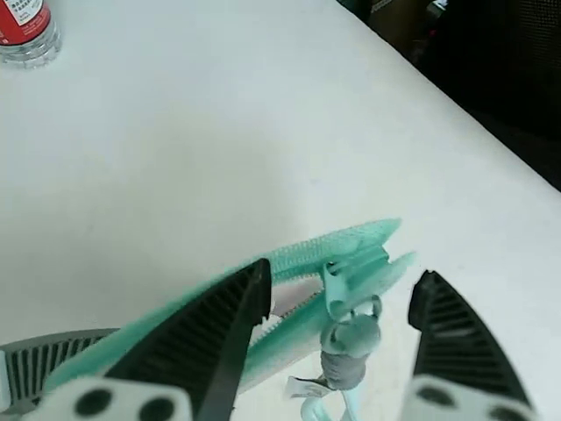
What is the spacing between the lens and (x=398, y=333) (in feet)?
1.08

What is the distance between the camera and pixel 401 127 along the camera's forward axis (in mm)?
394

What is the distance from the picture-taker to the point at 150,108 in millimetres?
369

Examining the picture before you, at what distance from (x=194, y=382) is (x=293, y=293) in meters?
0.25

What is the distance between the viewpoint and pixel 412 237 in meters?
0.36

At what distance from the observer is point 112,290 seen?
1.024 ft

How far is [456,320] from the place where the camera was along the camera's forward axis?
101mm

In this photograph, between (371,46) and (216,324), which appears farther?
(371,46)

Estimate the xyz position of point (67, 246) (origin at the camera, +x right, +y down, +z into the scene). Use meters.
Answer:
(-0.166, 0.033, 0.319)

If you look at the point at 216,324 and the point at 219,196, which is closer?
the point at 216,324

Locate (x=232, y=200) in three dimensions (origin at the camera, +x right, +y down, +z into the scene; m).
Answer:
(-0.038, -0.004, 0.348)

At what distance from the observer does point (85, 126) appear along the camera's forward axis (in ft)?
1.17

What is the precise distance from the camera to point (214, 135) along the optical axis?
367 millimetres

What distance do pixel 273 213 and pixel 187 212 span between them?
75 millimetres

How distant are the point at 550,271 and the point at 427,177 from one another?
0.14m

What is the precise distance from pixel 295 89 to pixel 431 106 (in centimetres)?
14.0
